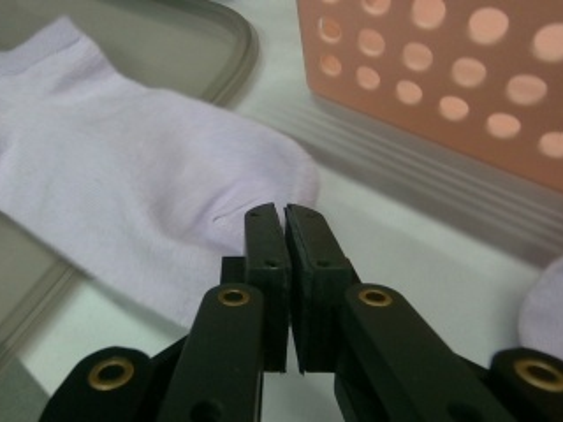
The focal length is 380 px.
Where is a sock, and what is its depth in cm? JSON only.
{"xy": [125, 169], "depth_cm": 13.8}
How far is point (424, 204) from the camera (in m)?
0.13
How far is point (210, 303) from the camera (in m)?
0.07
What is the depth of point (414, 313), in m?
0.06
